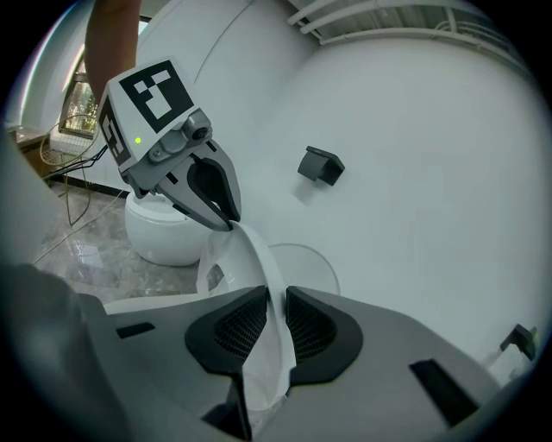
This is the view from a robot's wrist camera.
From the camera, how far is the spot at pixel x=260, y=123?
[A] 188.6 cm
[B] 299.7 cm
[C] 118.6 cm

[C] 118.6 cm

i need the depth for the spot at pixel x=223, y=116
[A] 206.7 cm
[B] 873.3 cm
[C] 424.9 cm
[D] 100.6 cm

[D] 100.6 cm

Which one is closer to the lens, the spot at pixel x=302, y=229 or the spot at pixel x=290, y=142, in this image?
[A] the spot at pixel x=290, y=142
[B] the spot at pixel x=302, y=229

[B] the spot at pixel x=302, y=229

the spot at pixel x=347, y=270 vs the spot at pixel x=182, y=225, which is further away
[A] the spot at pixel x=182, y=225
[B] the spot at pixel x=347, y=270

[A] the spot at pixel x=182, y=225

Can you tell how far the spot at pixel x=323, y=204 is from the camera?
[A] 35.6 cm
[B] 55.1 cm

[B] 55.1 cm

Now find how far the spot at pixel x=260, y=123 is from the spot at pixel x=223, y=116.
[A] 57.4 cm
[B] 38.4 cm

[B] 38.4 cm

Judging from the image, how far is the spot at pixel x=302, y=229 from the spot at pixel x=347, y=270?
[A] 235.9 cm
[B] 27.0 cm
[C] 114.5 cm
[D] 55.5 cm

[B] 27.0 cm

